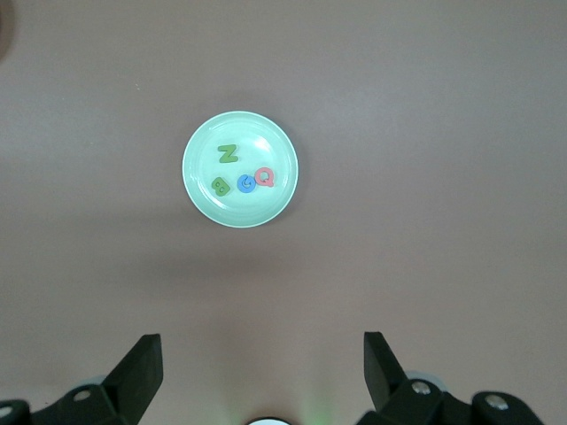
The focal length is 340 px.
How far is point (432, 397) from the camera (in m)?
0.099
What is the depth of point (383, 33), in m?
0.565
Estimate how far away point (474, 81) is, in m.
0.574
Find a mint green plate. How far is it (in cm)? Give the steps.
Location: (241, 168)
Endpoints: (182, 169), (298, 169)
Size in the image = 298 - 182 = 116 px
True size ≈ 19.7 cm
Depth = focal length × true size / size in the image = 340 × 19.7 / 116 = 57.7 cm
